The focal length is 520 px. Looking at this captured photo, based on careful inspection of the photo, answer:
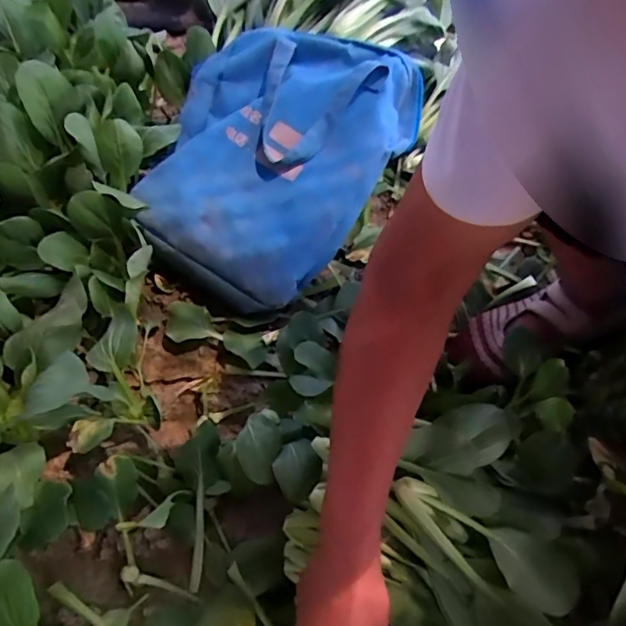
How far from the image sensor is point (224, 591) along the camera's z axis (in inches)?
17.76

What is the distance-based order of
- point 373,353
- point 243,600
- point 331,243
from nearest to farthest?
point 373,353
point 243,600
point 331,243

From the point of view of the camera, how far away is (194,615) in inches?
17.39

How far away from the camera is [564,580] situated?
371 mm

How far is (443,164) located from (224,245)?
1.096 feet

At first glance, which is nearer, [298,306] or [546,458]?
[546,458]

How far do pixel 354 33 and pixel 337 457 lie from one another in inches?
21.55

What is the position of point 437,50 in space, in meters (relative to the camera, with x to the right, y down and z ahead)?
(0.177, -0.373, 0.745)

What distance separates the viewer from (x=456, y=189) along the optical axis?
11.25 inches

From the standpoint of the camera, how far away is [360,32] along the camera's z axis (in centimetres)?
66.7

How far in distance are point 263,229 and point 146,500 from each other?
29.8 cm

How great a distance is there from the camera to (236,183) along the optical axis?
59.1cm

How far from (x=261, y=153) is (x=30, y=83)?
0.247m

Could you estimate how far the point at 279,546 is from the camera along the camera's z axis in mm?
476

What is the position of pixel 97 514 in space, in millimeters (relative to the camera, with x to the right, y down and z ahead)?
(-174, 163, 424)

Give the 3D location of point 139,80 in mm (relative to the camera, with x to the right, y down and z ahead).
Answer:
(-238, -319, 720)

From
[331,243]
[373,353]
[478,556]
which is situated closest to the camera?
[373,353]

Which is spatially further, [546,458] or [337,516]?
[546,458]

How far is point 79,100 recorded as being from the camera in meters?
0.584

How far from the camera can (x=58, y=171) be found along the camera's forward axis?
21.08 inches

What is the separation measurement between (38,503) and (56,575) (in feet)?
0.262

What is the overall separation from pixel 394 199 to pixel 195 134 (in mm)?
271

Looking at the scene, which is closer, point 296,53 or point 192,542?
point 192,542
